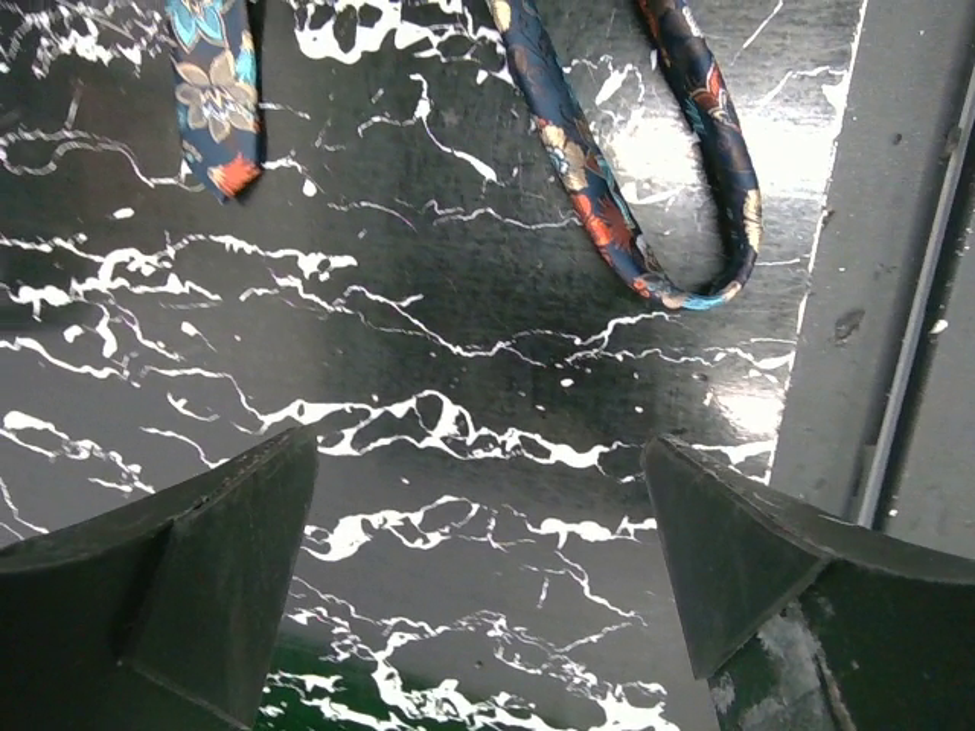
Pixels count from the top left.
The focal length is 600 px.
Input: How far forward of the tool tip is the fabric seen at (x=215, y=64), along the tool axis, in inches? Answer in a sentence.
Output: Moving straight along its axis, the tool tip reaches the level of the fabric seen at (x=215, y=64) after 6.4 in.
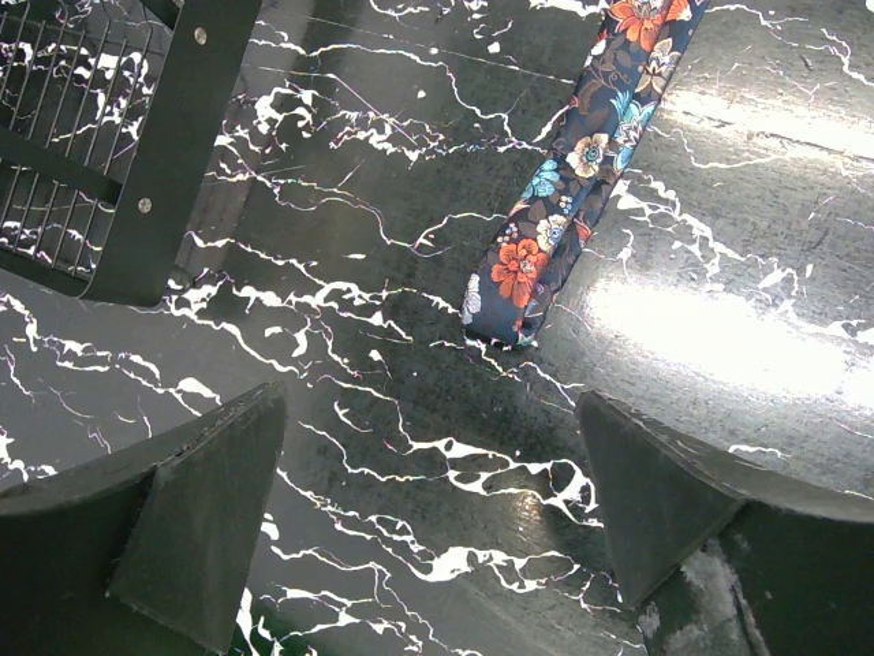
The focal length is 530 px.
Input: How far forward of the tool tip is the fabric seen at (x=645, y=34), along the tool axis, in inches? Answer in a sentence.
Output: Moving straight along its axis, the tool tip reaches the level of the fabric seen at (x=645, y=34) after 8.3 in.
